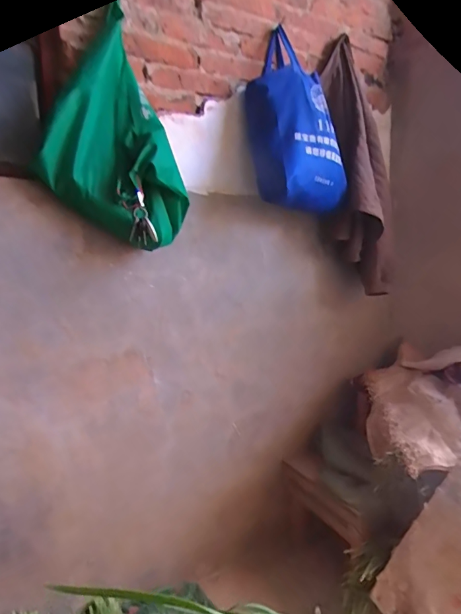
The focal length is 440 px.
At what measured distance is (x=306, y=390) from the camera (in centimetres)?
139.1

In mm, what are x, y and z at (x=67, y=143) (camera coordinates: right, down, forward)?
(-334, -334, 895)

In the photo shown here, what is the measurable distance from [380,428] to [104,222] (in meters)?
0.890

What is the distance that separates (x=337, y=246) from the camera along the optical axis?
135.7cm

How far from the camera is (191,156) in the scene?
3.817 feet

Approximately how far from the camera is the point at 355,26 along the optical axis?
4.873 ft

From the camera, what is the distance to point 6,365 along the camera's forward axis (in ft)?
3.160

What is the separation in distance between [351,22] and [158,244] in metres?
1.084

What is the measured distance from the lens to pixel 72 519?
1078 millimetres

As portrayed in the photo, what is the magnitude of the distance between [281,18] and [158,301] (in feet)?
3.019

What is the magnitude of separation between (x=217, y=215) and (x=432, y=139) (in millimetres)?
843

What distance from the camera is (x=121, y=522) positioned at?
44.57 inches

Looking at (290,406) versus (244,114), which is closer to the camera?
(244,114)

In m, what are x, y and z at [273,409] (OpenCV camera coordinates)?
(0.132, 0.316, 1.353)

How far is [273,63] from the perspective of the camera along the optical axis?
1.305 m

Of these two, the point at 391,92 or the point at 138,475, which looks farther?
the point at 391,92

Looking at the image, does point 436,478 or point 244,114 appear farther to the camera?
point 244,114

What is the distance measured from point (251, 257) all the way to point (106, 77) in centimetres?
58.9

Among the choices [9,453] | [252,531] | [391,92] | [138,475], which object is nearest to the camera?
[9,453]

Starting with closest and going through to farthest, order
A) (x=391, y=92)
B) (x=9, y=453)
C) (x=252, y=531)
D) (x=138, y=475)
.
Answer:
(x=9, y=453) → (x=138, y=475) → (x=252, y=531) → (x=391, y=92)

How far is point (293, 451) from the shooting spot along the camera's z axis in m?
1.413

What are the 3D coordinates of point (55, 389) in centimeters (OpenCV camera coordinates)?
(-41.4, 19.5, 103.6)

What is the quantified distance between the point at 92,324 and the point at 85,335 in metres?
0.032
